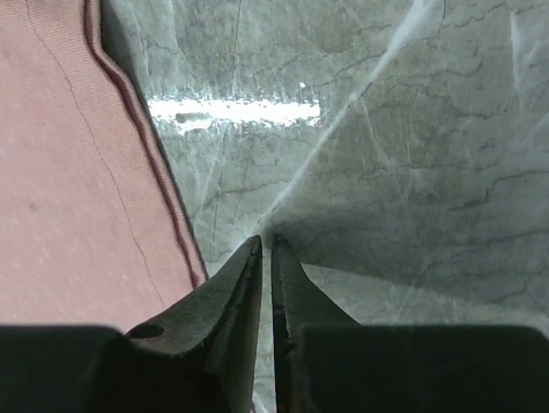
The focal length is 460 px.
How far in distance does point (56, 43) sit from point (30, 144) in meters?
0.049

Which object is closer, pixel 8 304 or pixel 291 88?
pixel 291 88

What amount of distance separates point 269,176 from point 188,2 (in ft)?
0.175

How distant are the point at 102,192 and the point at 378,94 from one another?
111 mm

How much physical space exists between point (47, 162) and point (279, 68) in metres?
0.106

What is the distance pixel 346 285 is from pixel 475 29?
0.283ft

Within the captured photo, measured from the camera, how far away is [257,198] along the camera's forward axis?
145 mm

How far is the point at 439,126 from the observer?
0.110 meters

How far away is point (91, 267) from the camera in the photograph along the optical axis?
0.201 m

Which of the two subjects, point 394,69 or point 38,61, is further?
point 38,61

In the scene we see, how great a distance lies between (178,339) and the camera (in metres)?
0.071

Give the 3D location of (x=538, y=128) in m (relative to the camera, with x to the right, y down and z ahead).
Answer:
(0.060, -0.018, 0.102)

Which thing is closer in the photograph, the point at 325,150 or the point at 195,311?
the point at 195,311

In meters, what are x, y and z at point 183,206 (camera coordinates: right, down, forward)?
(-0.032, 0.000, 0.160)

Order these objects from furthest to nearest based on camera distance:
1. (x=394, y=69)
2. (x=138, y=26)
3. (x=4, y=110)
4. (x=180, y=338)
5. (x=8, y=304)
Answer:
(x=8, y=304) → (x=4, y=110) → (x=138, y=26) → (x=394, y=69) → (x=180, y=338)

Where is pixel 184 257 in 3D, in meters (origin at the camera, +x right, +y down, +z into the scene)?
(-0.034, 0.019, 0.172)

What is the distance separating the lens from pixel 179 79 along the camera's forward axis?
0.435 feet

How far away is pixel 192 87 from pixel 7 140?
0.092 metres

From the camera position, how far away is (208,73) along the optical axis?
0.419ft

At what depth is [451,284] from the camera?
133mm

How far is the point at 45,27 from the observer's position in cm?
13.8

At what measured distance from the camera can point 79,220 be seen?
18.6 centimetres

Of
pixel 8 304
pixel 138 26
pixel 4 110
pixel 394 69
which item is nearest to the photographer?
pixel 394 69
